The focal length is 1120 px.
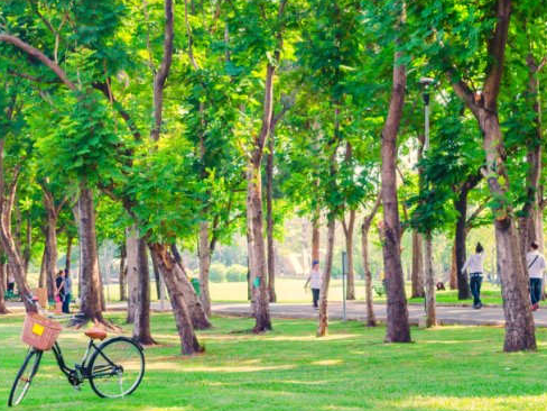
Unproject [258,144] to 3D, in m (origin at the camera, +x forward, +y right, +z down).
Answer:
(28.63, -0.39, -1.55)

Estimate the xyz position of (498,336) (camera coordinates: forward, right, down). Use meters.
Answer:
(26.19, 5.17, 3.01)

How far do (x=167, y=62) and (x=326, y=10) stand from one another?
16.3ft

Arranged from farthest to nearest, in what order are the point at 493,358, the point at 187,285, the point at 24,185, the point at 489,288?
the point at 489,288
the point at 24,185
the point at 187,285
the point at 493,358

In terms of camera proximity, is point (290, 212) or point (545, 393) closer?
point (545, 393)

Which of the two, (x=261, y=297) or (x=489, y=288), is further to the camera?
(x=489, y=288)

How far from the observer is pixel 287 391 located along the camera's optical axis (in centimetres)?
1580

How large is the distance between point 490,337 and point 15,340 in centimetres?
1132

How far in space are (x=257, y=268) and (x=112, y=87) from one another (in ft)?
22.5

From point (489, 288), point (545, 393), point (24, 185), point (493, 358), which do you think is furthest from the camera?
point (489, 288)

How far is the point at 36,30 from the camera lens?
24.7 meters

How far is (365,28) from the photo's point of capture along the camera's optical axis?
2319cm

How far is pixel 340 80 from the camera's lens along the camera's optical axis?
25.8 meters

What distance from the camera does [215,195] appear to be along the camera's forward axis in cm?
2701

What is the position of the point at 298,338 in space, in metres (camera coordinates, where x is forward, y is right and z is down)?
(27.65, 0.62, 3.27)

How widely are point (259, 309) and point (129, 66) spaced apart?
837cm

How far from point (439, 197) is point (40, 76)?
10.1 m

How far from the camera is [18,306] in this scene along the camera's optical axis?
5742 centimetres

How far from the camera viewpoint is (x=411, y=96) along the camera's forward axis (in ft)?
113

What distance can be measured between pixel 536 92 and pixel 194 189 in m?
13.1

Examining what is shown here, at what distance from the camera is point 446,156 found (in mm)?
27795

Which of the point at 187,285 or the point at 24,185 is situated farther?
the point at 24,185

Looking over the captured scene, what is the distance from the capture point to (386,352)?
2272 centimetres
